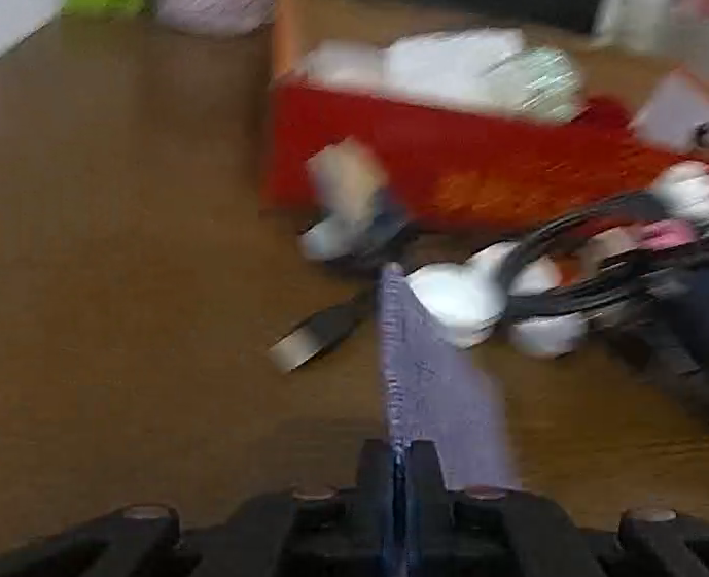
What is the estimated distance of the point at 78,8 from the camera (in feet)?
2.083

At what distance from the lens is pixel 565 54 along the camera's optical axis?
567 mm

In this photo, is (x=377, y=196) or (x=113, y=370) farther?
(x=377, y=196)

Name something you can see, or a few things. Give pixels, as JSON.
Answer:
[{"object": "purple cloth", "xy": [436, 402]}]

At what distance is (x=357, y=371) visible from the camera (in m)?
0.297

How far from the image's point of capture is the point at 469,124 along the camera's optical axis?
36.3 centimetres

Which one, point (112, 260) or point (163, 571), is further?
point (112, 260)

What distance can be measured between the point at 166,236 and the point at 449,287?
13.5 centimetres

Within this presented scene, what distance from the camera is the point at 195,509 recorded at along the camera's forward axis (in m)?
0.228

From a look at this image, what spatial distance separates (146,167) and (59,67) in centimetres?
17.7

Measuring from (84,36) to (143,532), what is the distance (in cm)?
59.2

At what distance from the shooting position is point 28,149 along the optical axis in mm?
404

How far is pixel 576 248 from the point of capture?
1.195 ft

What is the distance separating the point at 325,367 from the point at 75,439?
0.100 m

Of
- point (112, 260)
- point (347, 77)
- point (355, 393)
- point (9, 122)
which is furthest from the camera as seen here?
point (347, 77)

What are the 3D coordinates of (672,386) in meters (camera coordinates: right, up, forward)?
(0.141, -0.045, 0.321)

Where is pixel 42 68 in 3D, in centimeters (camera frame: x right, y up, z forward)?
(-23.1, 15.9, 51.7)

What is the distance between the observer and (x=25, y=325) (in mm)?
284
